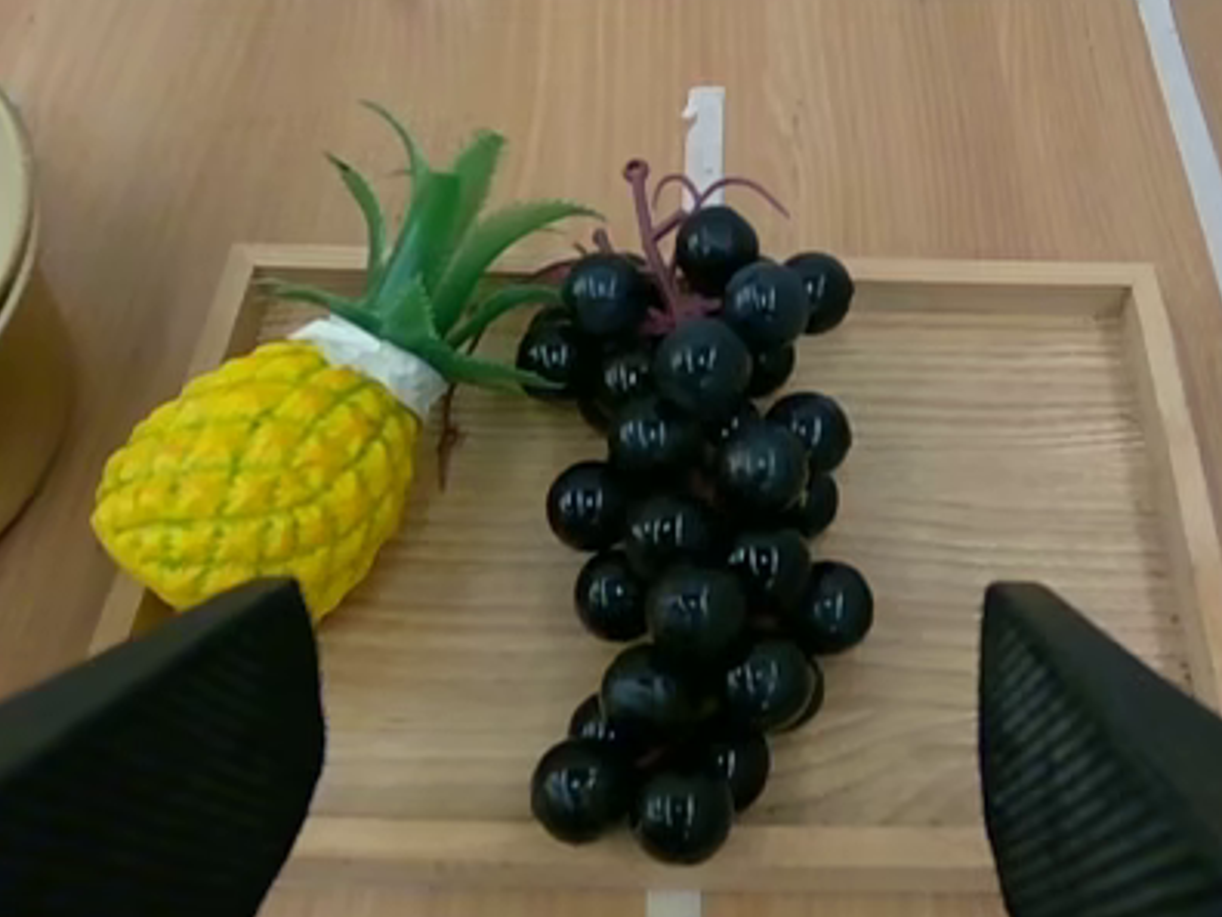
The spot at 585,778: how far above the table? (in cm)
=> ~4.0 centimeters.
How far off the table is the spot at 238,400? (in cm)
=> ~6.7 centimeters.
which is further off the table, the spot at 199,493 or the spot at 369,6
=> The spot at 199,493.
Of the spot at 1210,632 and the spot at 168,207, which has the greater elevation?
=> The spot at 1210,632.
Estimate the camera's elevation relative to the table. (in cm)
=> ~28.8 centimeters.
